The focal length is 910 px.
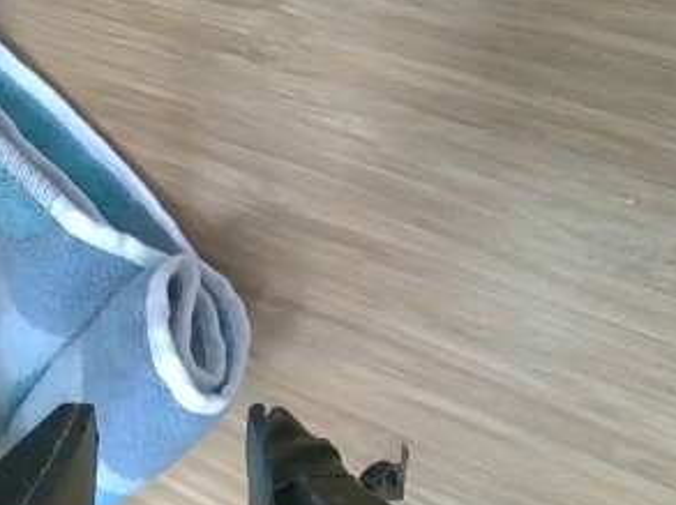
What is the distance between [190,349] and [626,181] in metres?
0.108

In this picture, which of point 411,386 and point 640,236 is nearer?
point 640,236

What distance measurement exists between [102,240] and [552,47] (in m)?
0.121

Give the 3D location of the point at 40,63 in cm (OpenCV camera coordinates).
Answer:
(-8.4, -5.4, 25.0)

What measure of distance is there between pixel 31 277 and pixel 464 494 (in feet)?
0.444

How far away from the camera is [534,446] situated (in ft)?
0.766

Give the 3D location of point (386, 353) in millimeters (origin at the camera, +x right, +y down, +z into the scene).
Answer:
(12, 27, 240)

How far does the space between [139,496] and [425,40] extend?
0.176 m

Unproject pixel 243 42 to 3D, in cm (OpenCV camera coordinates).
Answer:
(-2.4, -5.2, 22.5)

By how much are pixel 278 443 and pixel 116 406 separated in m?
0.127

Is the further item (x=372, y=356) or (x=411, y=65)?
(x=372, y=356)

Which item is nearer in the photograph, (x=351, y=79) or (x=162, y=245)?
(x=351, y=79)

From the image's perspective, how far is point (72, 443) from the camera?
0.115 metres

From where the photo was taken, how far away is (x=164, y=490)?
288 mm

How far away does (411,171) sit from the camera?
0.221 m

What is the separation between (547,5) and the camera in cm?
19.9

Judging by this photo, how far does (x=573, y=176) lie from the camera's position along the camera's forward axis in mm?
208

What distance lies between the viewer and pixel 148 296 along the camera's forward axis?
0.741 ft

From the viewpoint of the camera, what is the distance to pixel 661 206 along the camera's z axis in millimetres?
204

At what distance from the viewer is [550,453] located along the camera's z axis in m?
0.233

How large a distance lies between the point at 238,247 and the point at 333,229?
0.094 feet
